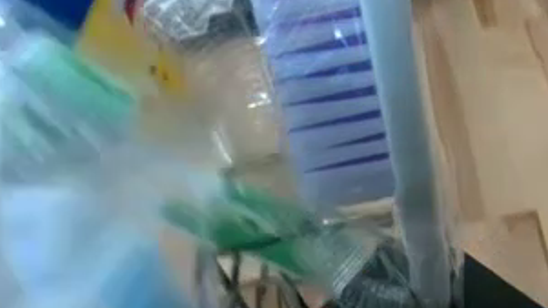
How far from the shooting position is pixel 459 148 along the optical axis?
1.173ft

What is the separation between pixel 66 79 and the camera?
5.90 inches

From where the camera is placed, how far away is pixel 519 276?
26.8 cm

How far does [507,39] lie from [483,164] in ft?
0.475

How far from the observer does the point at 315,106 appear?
7.9 cm

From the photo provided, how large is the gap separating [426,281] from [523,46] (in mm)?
386

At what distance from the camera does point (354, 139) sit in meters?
0.079

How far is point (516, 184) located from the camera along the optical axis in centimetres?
31.4

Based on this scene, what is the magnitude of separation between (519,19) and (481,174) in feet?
0.599

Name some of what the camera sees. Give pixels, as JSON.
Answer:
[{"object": "wrapped toothbrush", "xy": [372, 88]}]

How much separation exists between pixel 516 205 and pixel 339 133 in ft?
0.843

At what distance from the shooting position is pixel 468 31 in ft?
1.518

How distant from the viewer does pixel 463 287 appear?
0.269ft

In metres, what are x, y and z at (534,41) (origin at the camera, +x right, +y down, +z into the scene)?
(0.194, -0.085, 0.417)

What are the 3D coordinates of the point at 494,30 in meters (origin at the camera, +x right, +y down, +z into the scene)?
(0.176, -0.099, 0.451)
